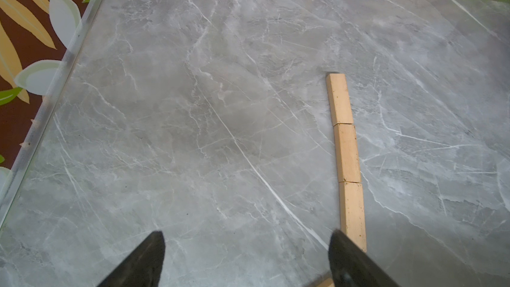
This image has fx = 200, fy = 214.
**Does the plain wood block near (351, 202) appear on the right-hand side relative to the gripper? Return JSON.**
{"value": true}

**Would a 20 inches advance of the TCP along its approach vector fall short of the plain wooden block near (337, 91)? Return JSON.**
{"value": false}

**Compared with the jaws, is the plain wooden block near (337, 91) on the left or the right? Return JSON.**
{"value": "right"}

